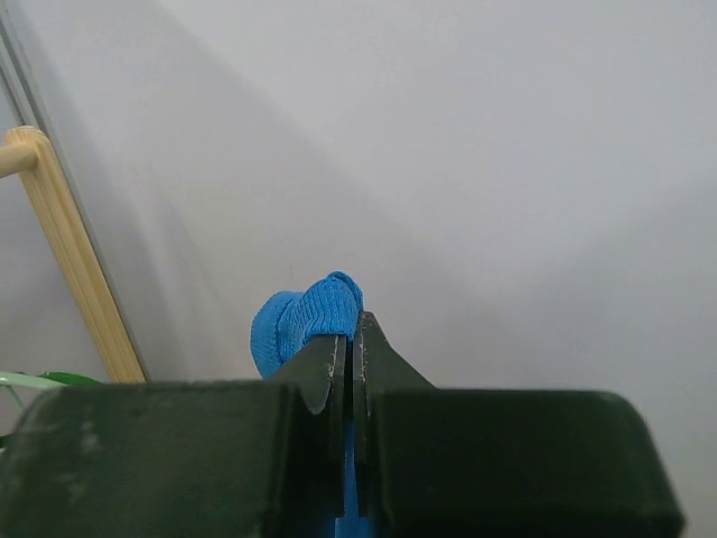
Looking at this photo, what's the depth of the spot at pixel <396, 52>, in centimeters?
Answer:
Roughly 38.8 cm.
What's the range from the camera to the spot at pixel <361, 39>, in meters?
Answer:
Roughly 0.395 m.
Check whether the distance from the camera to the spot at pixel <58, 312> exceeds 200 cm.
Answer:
No.
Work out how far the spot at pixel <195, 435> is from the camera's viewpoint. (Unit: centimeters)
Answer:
Roughly 3.2 cm.
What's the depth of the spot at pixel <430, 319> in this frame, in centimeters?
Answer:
Roughly 50.7 cm.
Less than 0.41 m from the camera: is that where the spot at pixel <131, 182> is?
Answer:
No.
